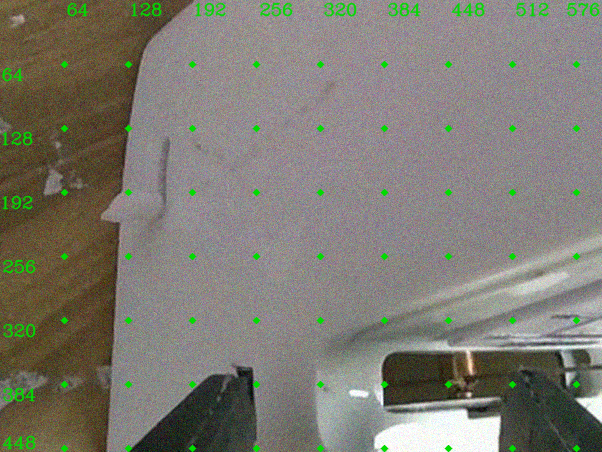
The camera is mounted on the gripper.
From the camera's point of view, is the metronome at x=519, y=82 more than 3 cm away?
Yes.
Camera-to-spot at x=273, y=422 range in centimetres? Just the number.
10.7
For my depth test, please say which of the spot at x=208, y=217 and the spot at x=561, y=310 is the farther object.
spot at x=208, y=217
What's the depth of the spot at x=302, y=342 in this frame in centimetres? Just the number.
10.3
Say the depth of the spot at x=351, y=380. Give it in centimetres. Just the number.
10.2
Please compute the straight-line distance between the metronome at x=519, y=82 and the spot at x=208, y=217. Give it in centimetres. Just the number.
6.3
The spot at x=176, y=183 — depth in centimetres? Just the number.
13.9
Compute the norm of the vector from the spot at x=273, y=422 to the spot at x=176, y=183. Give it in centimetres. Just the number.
5.3
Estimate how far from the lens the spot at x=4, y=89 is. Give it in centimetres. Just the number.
15.1
